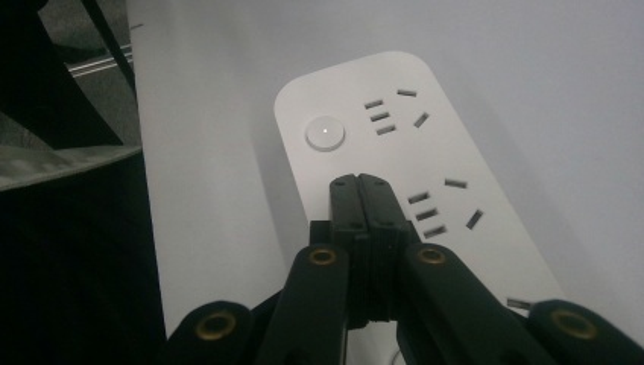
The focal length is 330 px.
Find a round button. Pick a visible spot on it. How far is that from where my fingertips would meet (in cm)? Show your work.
Where the fingertips would meet: pixel (347, 201), depth ≈ 11.2 cm
Round button: pixel (325, 130), depth ≈ 12.6 cm
Ahead = object depth - fingertip depth = 12.6 - 11.2 = 1.4 cm
Right of the fingertips ≈ -0.7 cm
Down from the fingertips ≈ -2.6 cm
Total distance = √(ahead² + right² + down²) = √(1.4² + (-0.7)² + (-2.6)²) = 3.0 cm
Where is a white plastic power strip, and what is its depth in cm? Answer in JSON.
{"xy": [369, 122], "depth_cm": 12.9}
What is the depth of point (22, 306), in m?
0.156
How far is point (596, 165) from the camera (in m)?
0.150
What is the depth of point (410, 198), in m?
0.115
